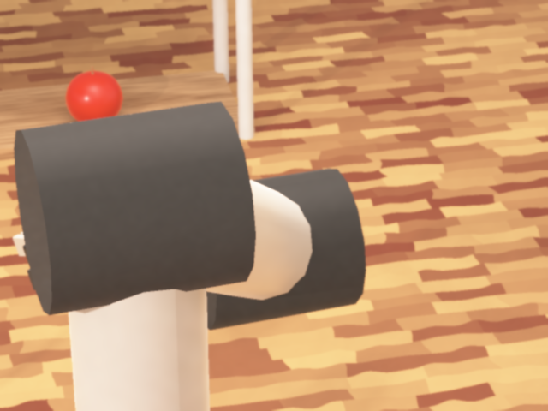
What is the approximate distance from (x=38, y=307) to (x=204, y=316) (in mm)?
899

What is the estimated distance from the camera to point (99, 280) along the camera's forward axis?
0.800 metres

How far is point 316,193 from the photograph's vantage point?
3.558ft

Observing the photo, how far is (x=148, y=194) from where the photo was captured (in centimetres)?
79.4

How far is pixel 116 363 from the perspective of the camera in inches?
33.15

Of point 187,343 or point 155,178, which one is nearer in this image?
point 155,178

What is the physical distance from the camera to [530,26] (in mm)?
2364

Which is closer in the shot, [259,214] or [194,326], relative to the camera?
[194,326]

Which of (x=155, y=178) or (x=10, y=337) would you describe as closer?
(x=155, y=178)

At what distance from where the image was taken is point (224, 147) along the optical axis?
809 mm

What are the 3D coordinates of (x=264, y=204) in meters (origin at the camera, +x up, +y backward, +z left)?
(0.001, -0.965, 0.006)

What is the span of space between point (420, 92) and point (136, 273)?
141.1 centimetres

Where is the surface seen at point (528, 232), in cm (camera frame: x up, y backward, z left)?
(-2.9, -186.1, -27.7)

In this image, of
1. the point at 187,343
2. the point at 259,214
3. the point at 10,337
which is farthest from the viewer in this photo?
the point at 10,337

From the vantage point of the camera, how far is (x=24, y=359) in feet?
5.428

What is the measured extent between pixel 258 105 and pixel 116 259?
1.366 metres

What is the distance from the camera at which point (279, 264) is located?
3.296 ft

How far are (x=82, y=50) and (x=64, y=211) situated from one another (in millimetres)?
1550

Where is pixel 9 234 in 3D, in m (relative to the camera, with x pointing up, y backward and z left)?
(-0.031, -1.870, 0.288)

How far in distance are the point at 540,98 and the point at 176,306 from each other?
139.3 cm

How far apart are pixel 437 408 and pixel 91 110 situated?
0.660 metres

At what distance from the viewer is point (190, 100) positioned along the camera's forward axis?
213.0 cm

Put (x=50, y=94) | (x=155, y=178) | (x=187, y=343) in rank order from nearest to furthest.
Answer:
(x=155, y=178)
(x=187, y=343)
(x=50, y=94)
